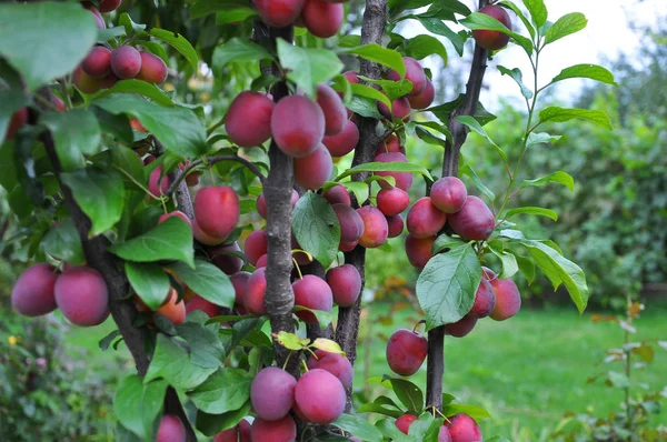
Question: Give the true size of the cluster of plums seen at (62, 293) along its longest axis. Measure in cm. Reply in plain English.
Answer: A ruler laid along the cluster of plums seen at (62, 293) would read about 6.7 centimeters.

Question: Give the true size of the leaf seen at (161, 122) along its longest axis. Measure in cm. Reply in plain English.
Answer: A ruler laid along the leaf seen at (161, 122) would read about 8.5 centimeters.

